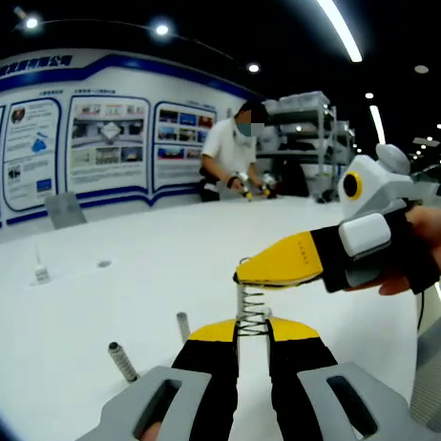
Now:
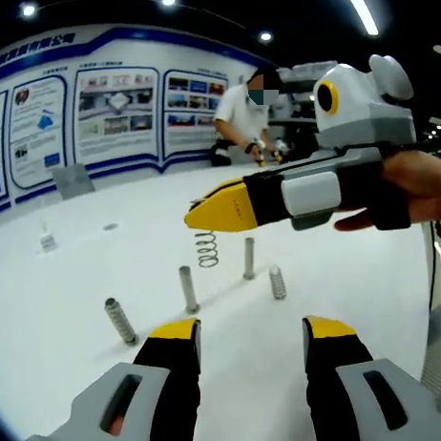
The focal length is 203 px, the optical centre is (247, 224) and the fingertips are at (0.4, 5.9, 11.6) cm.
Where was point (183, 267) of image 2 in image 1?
[181, 314]
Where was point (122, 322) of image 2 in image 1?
[125, 363]
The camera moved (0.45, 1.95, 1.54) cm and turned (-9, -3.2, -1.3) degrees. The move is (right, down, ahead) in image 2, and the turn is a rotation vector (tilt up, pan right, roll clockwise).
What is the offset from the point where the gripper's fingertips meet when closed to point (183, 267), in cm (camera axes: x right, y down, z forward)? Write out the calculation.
In image 1: (181, 314)
Lens distortion: too large to triangulate
Depth ≈ 19.3 cm
Right of the camera ≈ -6.4 cm
Down from the camera ≈ 4.4 cm
From the fingertips = (right, down, depth) − fingertips = (-6.4, 4.4, 19.3) − (0.4, 5.9, 11.6) = (-6.8, -1.5, 7.7) cm
Between the fingers? no
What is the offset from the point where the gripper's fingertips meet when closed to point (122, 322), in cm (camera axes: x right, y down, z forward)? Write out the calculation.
In image 1: (125, 363)
Lens distortion: too large to triangulate
Depth ≈ 14.3 cm
Right of the camera ≈ -11.4 cm
Down from the camera ≈ 8.9 cm
From the fingertips = (right, down, depth) − fingertips = (-11.4, 8.9, 14.3) − (0.4, 5.9, 11.6) = (-11.8, 3.0, 2.7) cm
Between the fingers? no
